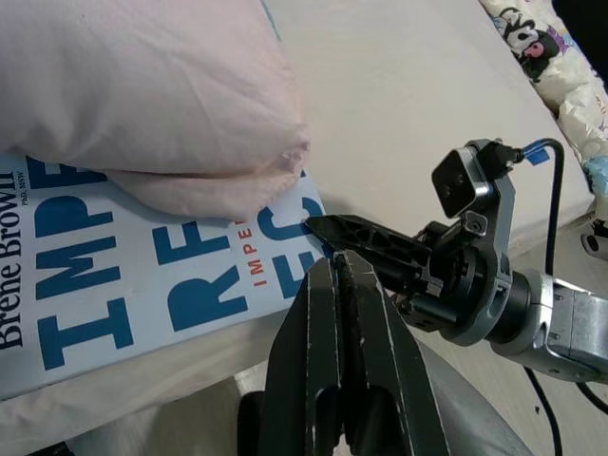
**Question:** Let me know the depth of the surface at (249, 143). Roughly is fine. Answer in a sentence.
**Answer:** The depth is 188 millimeters.

**Question:** Tell me the distance from the viewpoint to the surface at (252, 192). Roughly is fine. Tell me briefly.
**Answer:** 226 millimeters or so.

**Question:** Depth check: is the surface at (312, 341) in front of the surface at (32, 173) from the camera's point of view? Return a boolean.
**Answer:** True

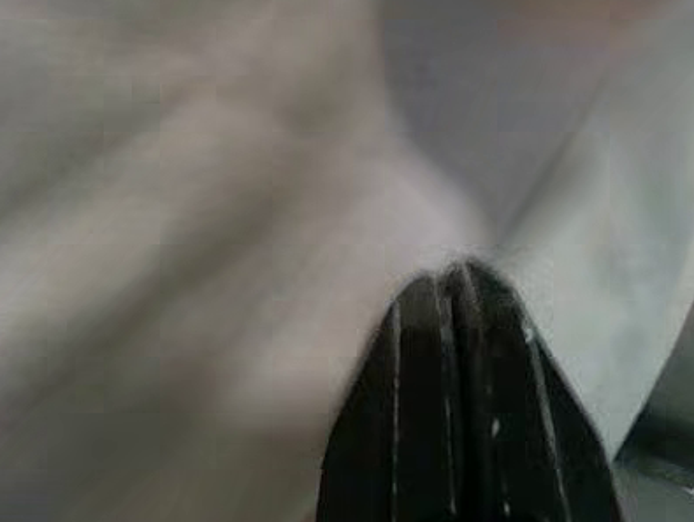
**Question:** Let me know the depth of the surface at (519, 377). Roughly is fine. Answer in a sentence.
**Answer:** The depth is 79 millimeters.

**Question:** Tell me the distance from the viewpoint to the surface at (566, 412). Roughly is fine. Tell me briefly.
**Answer:** 77 millimeters or so.

